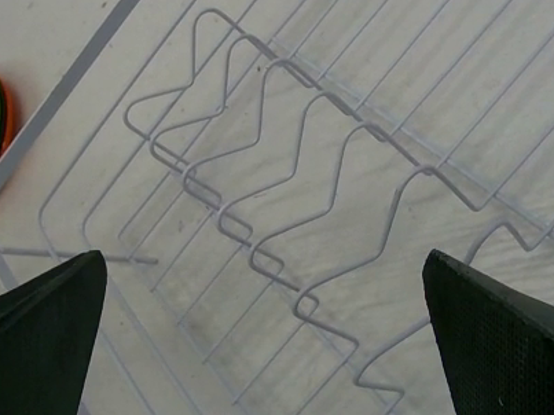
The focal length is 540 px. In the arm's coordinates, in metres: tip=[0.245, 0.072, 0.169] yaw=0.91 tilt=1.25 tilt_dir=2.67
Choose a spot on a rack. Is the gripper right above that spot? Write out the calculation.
Rack: pixel (466, 90)
Where the gripper would land: (413, 307)
Offset right in the picture ≈ 0.039 m
Offset up in the picture ≈ 0.115 m
Picture right, in the arm's axes = (cos(yaw), sin(yaw)) = (cos(0.91), sin(0.91)) = (0.614, 0.790)
Picture up, in the arm's axes = (-sin(yaw), cos(yaw)) = (-0.790, 0.614)
Move = offset right × picture right + offset up × picture up = 0.039 × (0.614, 0.790) + 0.115 × (-0.790, 0.614) = (-0.067, 0.101) m
Target = tip + move = (0.245, 0.072) + (-0.067, 0.101) = (0.178, 0.173) m
Length of the move = √((-0.067)² + 0.101²) = 0.121 m
Lined up (within 0.02 m)? 0.121 ≥ 0.02, so no
